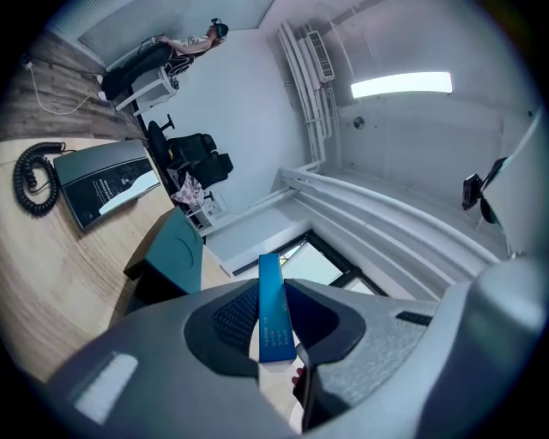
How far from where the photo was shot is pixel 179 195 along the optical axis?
1.451 m

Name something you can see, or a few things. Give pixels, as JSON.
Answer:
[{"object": "small package", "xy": [273, 313]}]

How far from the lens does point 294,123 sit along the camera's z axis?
2279 millimetres

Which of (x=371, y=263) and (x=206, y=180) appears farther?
(x=206, y=180)

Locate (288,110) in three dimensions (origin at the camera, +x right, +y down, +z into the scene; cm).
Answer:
(28.6, -209.5, 211.0)

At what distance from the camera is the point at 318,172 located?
2.588 m

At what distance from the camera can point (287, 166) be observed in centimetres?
263.4

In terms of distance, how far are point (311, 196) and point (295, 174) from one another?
0.471 meters

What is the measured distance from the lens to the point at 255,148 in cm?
221.4

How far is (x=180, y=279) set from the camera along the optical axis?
0.719 feet

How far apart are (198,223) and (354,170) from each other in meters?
3.318

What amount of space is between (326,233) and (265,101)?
8.104 ft

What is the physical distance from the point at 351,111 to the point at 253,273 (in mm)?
3137

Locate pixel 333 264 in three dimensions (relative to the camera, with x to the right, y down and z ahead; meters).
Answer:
(0.813, 0.655, 1.635)

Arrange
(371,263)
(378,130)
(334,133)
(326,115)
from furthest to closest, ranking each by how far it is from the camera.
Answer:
(334,133), (326,115), (378,130), (371,263)

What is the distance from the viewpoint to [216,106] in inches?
63.81

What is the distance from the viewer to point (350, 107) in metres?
1.661

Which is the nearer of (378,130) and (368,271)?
(368,271)
